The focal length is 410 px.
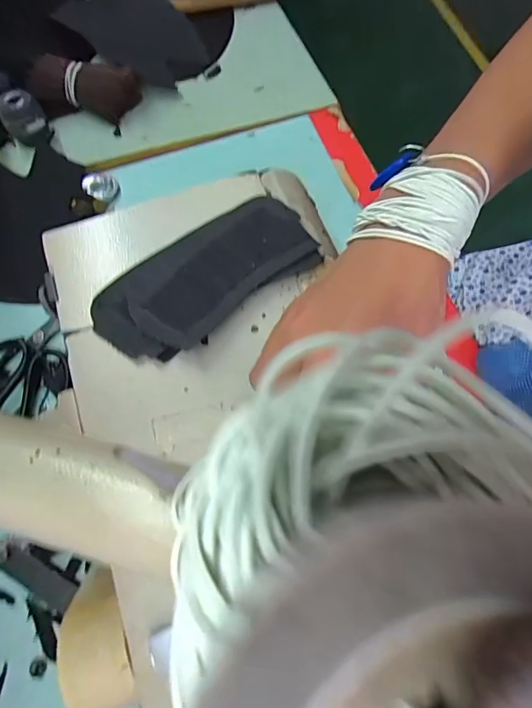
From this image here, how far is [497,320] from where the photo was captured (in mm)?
387

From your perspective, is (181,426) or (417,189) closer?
(417,189)

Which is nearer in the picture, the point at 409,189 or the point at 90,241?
the point at 409,189

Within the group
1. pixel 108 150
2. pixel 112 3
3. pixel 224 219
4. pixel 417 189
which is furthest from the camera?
pixel 112 3

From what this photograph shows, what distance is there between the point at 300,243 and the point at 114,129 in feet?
1.22

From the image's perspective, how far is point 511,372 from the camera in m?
0.35

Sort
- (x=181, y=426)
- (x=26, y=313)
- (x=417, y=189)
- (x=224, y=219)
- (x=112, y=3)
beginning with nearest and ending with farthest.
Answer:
(x=417, y=189)
(x=181, y=426)
(x=224, y=219)
(x=26, y=313)
(x=112, y=3)

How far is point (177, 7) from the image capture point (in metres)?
0.58

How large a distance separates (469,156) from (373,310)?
0.09 m

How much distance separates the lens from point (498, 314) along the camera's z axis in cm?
38.8

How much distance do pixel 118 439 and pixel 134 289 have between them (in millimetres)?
104

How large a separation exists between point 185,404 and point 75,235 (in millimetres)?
162

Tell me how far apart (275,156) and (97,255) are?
355mm

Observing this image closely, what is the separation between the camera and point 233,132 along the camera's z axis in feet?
1.76

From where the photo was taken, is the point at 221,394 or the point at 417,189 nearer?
the point at 417,189

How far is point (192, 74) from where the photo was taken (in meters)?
0.58

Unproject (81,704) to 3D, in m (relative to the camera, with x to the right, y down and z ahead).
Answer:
(-0.099, 0.189, 0.220)

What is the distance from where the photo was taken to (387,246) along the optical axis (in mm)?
199

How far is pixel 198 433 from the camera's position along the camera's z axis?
0.27 meters

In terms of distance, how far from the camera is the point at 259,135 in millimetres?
546

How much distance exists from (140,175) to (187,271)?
0.985ft

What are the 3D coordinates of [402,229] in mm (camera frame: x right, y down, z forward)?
(66, -60, 198)

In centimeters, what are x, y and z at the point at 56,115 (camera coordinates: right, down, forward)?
(-27.3, -31.0, 53.2)
